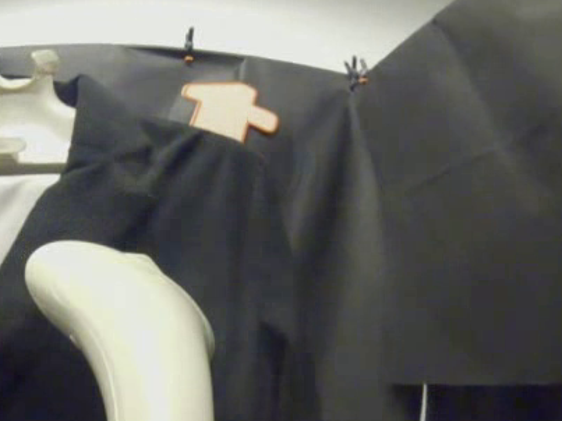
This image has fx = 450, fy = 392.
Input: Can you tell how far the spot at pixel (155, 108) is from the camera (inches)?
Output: About 34.2 in from the camera.
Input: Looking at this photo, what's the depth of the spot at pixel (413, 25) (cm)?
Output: 136.1 cm from the camera.
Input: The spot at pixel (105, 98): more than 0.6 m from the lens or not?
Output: No.
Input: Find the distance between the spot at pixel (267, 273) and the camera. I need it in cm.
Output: Around 28.4 cm.
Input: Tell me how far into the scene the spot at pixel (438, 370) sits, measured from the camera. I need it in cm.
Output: Estimated at 62.5 cm.
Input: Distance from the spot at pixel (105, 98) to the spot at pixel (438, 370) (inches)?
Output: It's about 24.0 in.
